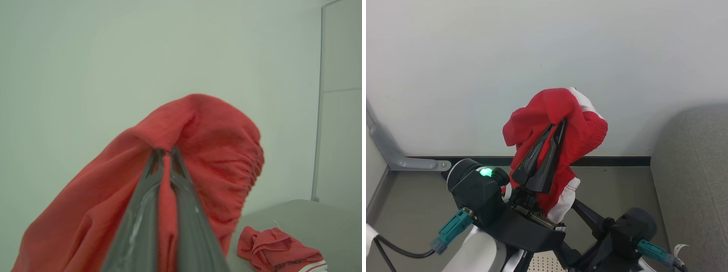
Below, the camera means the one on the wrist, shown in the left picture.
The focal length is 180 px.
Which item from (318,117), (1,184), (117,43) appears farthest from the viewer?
(318,117)

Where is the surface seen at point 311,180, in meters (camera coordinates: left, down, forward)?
(-0.763, 0.259, 1.096)

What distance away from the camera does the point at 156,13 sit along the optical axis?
57.9 centimetres

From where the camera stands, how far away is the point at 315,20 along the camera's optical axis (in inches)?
37.61

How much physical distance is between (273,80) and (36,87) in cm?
92.8

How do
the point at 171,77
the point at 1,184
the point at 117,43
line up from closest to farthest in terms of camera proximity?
the point at 1,184, the point at 117,43, the point at 171,77

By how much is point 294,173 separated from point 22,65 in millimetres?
1228

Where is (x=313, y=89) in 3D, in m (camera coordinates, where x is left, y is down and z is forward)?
(-0.717, -0.250, 1.039)

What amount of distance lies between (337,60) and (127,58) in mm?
1007

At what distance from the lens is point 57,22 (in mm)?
427

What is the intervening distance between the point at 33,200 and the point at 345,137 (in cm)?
131.1

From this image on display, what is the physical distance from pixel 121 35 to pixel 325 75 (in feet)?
3.375

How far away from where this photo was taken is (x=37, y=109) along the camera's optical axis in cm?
42.5

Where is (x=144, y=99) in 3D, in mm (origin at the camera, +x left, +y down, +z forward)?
(118, -120, 601)

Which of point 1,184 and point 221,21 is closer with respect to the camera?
point 1,184

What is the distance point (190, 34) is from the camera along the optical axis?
2.177ft

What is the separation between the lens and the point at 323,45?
3.233ft

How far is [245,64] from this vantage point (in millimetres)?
809

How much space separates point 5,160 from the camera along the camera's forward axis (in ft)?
1.296

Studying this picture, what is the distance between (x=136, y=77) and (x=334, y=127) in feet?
3.338

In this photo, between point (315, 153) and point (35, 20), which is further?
point (315, 153)

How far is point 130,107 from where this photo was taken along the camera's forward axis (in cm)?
57.5

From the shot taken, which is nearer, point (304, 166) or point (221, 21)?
point (221, 21)
